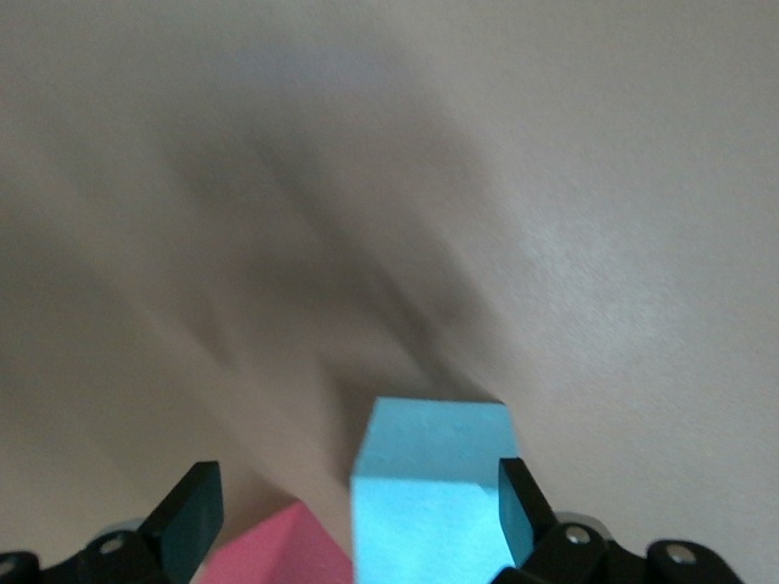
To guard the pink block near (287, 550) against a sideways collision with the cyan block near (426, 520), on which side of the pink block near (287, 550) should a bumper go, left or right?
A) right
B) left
A
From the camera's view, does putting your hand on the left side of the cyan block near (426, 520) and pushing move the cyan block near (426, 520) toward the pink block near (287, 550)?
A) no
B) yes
A
